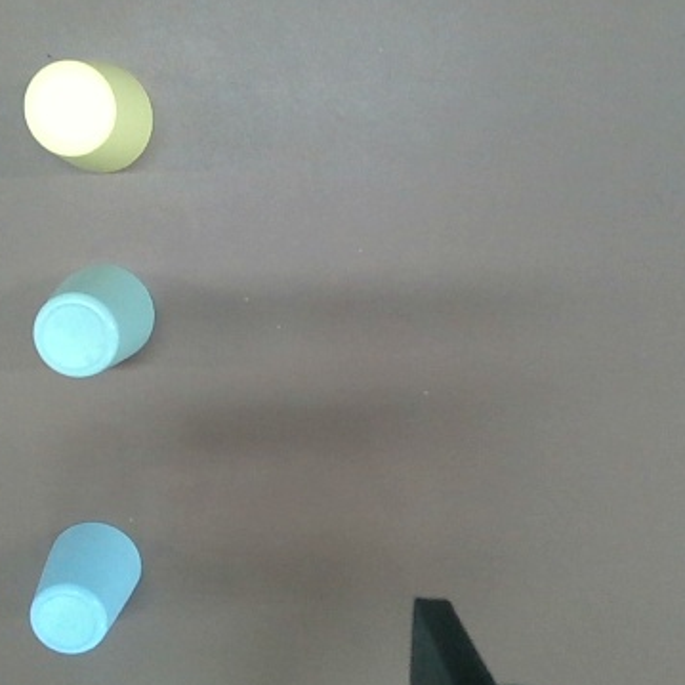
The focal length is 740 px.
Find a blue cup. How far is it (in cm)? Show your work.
Pixel: (90, 573)
Endpoints: (53, 647), (113, 527)
Size in the image = sqrt((113 - 53)^2 + (647 - 527)^2) = 134 px
Physical size ≈ 10.1 cm
Depth = focal length * physical size / size in the image = 740 * 10.1 / 134 = 55.8 cm
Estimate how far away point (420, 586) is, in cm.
60.0
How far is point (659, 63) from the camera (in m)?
0.51
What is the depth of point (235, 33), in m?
0.51
